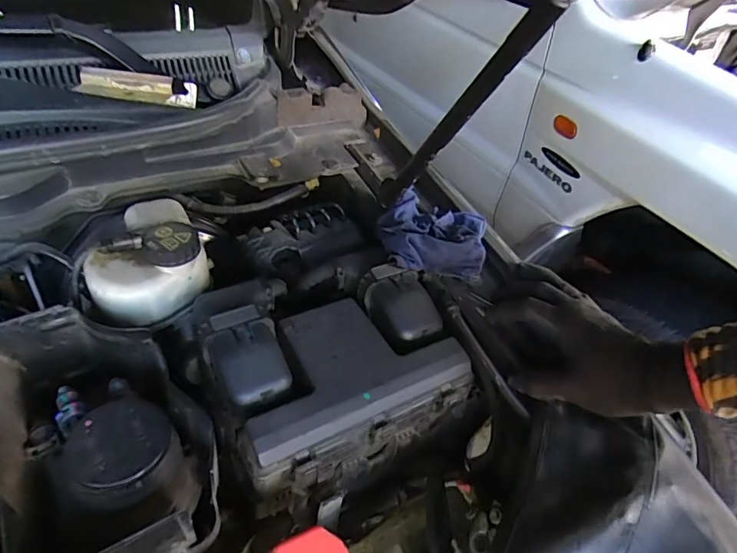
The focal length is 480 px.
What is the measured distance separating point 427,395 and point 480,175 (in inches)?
45.21

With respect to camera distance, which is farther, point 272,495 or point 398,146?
point 398,146

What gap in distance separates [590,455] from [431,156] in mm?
293

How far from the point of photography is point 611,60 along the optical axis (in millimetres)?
1066

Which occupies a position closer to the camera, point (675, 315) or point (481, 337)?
point (481, 337)

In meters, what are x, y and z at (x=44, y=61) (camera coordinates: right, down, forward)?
(-0.357, -0.236, 0.535)

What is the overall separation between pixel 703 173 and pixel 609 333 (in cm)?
82.1

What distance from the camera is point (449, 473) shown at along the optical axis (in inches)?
20.90

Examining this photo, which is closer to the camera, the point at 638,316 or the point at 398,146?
the point at 398,146

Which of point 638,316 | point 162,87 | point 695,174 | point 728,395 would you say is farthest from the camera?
point 638,316

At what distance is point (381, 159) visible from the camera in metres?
0.639

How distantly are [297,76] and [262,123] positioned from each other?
6.28 inches

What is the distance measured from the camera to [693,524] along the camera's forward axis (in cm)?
35.7

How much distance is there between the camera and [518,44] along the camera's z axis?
33.7 centimetres

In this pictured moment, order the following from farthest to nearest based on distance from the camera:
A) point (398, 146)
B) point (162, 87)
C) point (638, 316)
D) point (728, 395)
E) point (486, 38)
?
point (486, 38), point (638, 316), point (398, 146), point (162, 87), point (728, 395)

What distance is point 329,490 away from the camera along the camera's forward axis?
0.447 meters

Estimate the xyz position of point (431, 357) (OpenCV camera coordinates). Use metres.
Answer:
(0.059, 0.076, 0.455)

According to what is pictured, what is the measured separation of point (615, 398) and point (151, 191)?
503mm

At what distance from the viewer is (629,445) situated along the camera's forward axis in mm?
387

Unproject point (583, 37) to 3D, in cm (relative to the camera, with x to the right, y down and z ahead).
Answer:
(46.9, -52.1, 104.5)

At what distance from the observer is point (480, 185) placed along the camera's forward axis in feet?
4.960

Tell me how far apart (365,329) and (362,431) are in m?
0.097

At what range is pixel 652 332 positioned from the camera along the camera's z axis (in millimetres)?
1116
